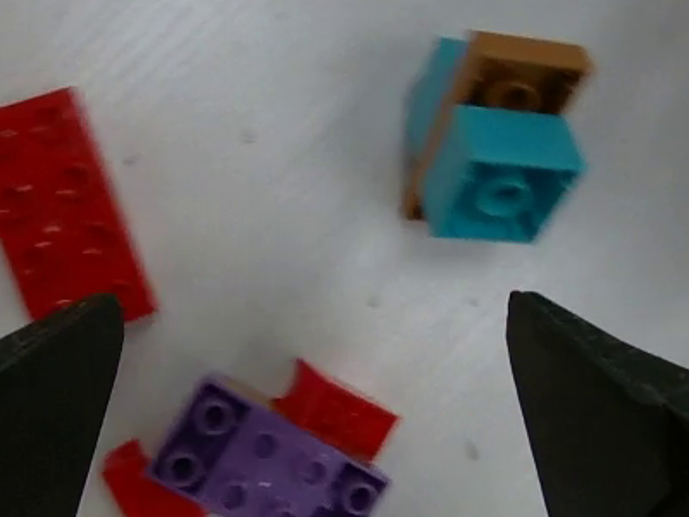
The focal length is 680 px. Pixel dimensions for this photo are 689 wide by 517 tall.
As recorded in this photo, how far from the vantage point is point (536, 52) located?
16.4 centimetres

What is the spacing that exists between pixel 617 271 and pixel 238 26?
14.8cm

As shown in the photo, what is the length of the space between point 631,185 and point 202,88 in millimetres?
145

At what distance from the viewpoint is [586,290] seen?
0.228 meters

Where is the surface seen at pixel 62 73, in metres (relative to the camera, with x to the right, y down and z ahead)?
(-0.080, -0.053, 0.187)

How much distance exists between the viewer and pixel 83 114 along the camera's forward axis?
0.621ft

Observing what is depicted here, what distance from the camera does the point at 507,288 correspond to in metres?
0.221

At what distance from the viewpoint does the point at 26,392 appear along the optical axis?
0.106m

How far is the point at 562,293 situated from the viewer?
0.226 m

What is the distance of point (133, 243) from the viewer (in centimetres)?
19.5

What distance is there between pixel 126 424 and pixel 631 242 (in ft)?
0.569

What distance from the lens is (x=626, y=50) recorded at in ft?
0.738

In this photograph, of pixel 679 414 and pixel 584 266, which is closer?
pixel 679 414

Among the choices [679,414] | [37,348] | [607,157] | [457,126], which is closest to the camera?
[679,414]

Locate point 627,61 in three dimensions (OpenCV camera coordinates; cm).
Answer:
(9.6, -6.7, 22.5)

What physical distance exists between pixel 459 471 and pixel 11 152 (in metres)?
0.164

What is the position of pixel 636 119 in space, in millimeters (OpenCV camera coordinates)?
(99, -47, 228)

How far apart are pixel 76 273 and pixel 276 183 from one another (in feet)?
0.206

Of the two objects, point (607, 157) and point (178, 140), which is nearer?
point (178, 140)

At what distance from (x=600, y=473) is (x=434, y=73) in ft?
0.408

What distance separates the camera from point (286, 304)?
206mm

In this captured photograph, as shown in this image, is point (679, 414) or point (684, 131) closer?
point (679, 414)

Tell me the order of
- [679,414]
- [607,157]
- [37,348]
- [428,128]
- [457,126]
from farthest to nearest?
[607,157]
[428,128]
[457,126]
[37,348]
[679,414]
